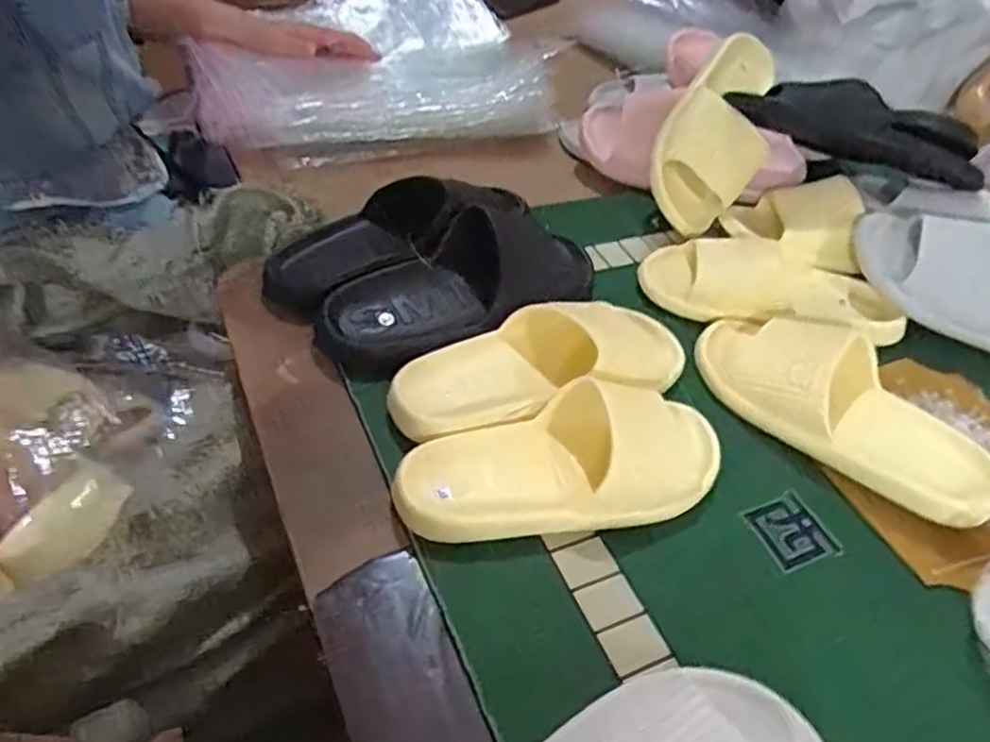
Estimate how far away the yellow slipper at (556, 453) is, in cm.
51.1
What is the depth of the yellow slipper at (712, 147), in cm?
79.2
